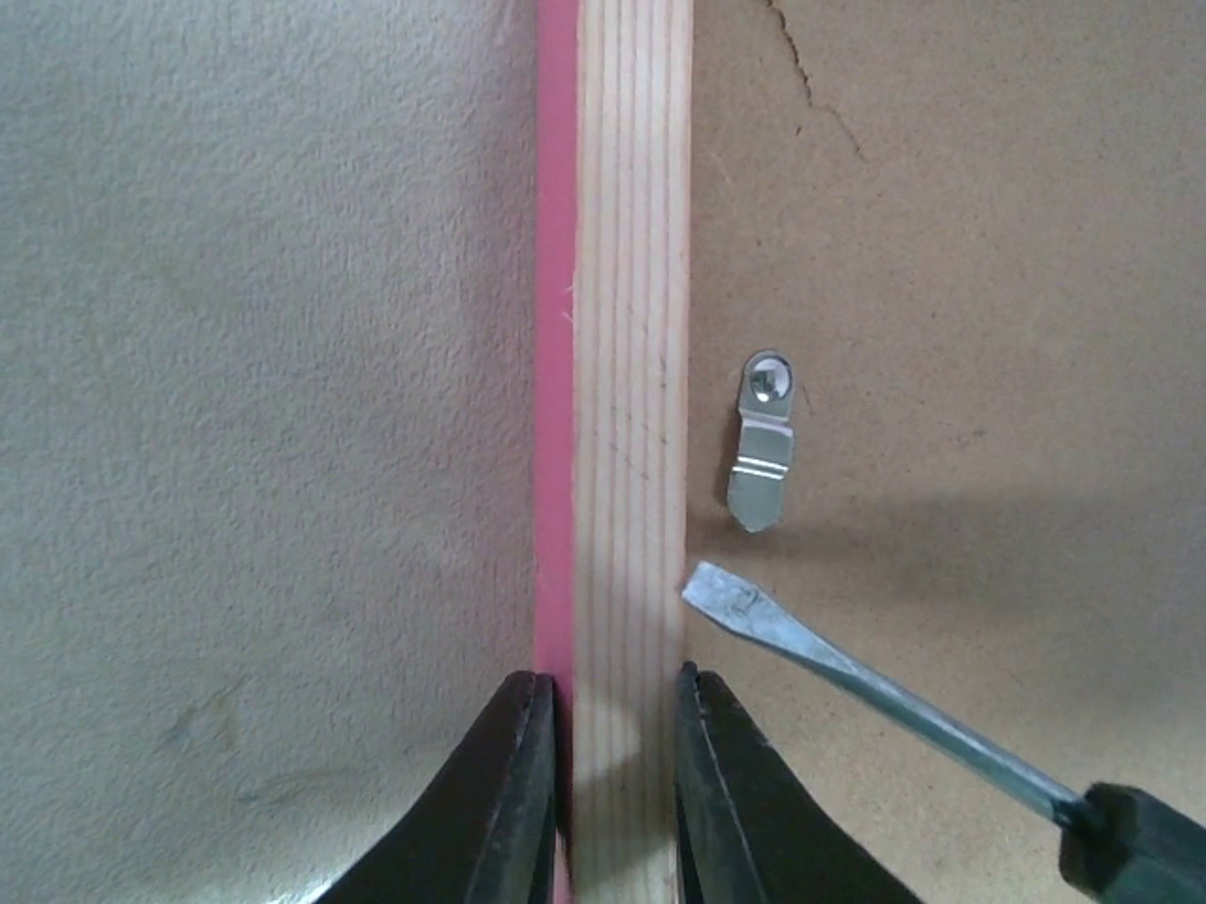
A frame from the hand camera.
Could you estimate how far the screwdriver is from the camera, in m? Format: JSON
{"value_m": 0.070}
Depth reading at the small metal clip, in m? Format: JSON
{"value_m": 0.099}
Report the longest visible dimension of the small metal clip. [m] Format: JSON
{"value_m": 0.025}
